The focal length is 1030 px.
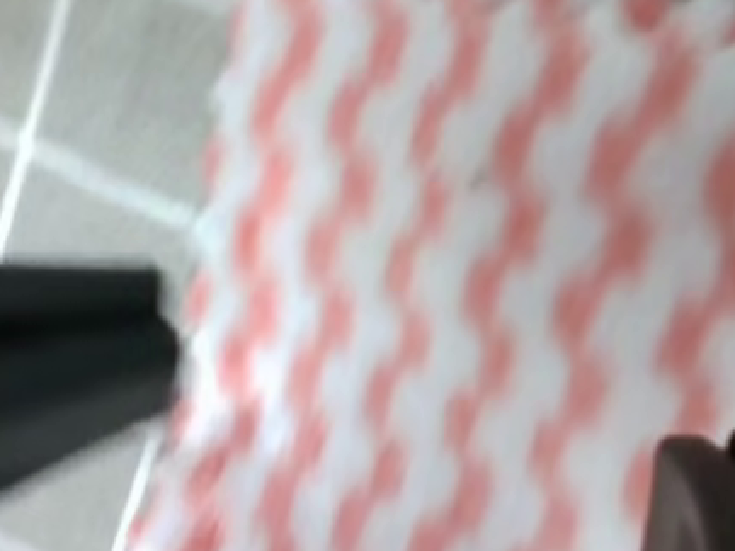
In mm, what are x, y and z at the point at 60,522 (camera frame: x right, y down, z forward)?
(-64, 52, 215)

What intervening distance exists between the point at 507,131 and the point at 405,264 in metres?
0.028

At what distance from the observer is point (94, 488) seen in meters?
0.210

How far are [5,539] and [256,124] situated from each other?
10.8cm

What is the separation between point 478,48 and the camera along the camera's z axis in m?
0.171

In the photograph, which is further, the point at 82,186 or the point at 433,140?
the point at 82,186

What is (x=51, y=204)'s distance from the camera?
206 millimetres

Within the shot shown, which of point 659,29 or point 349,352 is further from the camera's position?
point 349,352

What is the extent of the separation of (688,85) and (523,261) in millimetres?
37

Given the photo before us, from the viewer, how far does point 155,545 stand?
8.11 inches

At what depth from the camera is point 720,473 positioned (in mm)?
96

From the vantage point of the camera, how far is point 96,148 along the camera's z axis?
200 mm

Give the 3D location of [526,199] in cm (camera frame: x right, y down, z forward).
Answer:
(2.6, -1.2, 17.1)

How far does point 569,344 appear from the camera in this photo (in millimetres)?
171

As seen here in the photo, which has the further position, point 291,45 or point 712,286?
point 291,45

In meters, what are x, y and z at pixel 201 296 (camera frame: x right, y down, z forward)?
(-0.032, 0.004, 0.196)

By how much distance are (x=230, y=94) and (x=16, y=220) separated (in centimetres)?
5.6

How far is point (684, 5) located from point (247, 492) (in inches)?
4.50

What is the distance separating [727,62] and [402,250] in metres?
0.059

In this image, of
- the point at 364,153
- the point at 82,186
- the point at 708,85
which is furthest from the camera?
the point at 82,186

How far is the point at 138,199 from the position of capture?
0.198 m

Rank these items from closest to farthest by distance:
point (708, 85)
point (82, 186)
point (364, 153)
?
point (708, 85) → point (364, 153) → point (82, 186)

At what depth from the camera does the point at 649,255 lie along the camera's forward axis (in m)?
0.165
